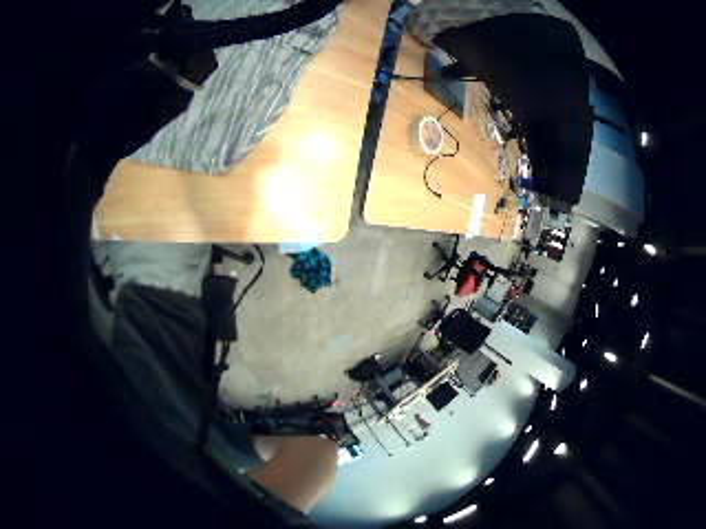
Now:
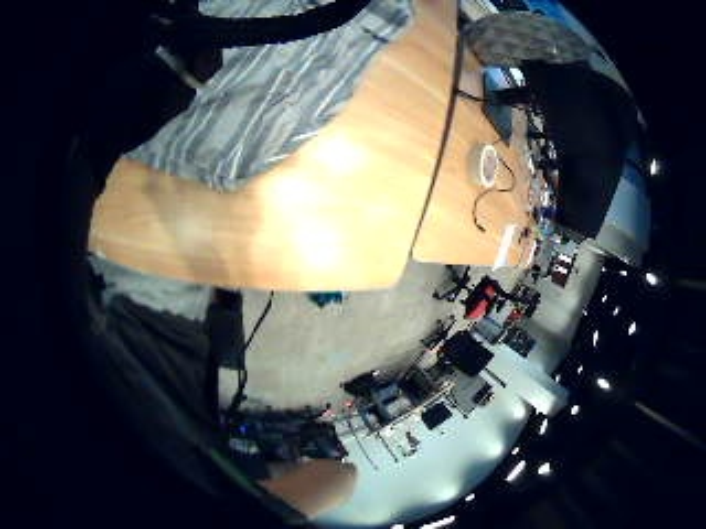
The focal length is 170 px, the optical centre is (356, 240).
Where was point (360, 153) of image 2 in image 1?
[299, 138]
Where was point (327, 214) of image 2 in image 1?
[281, 181]
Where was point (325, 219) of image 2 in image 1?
[280, 184]
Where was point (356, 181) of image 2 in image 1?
[298, 157]
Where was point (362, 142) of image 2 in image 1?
[300, 131]
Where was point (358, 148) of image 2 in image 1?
[298, 136]
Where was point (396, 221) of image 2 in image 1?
[334, 183]
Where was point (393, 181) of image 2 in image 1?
[328, 154]
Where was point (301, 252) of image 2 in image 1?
[266, 207]
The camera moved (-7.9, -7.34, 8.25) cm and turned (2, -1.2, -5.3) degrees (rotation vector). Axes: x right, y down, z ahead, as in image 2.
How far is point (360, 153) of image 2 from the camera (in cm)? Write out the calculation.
Same point in image 1: (299, 138)
Lens distortion: too large to triangulate
Estimated depth ≈ 17.8 cm
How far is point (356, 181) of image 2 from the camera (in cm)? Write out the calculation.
Same point in image 1: (298, 157)
Lens distortion: too large to triangulate
Estimated depth ≈ 18.8 cm
